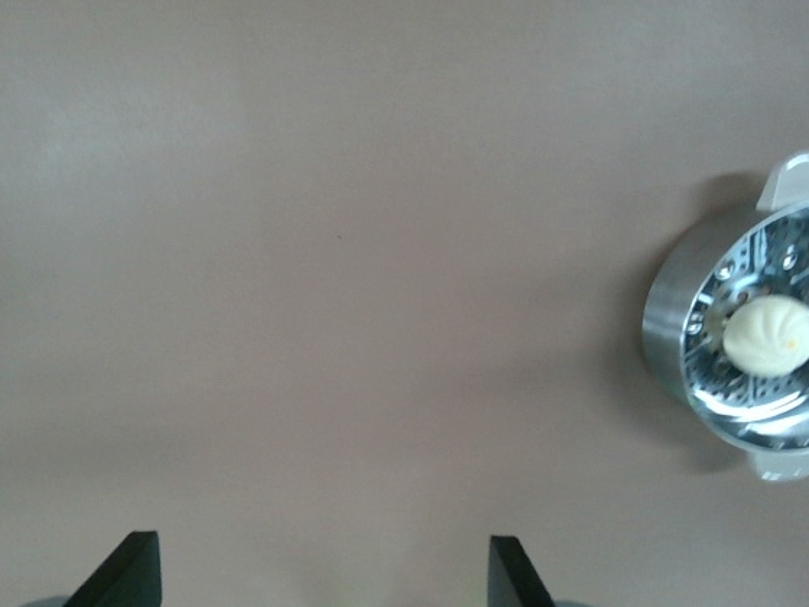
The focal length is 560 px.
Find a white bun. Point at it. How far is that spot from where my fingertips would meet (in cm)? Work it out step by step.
Where the fingertips would meet: pixel (329, 548), depth ≈ 16.4 cm
White bun: pixel (770, 334), depth ≈ 53.7 cm
Ahead = object depth − fingertip depth = 53.7 − 16.4 = 37.3 cm
Right of the fingertips ≈ 40.3 cm
Down from the fingertips ≈ -7.0 cm
Straight-line distance = √(ahead² + right² + down²) = √(37.3² + 40.3² + (-7.0)²) = 55.4 cm
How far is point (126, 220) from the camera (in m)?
0.538
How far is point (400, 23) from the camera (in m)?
0.491
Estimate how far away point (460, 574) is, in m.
0.658
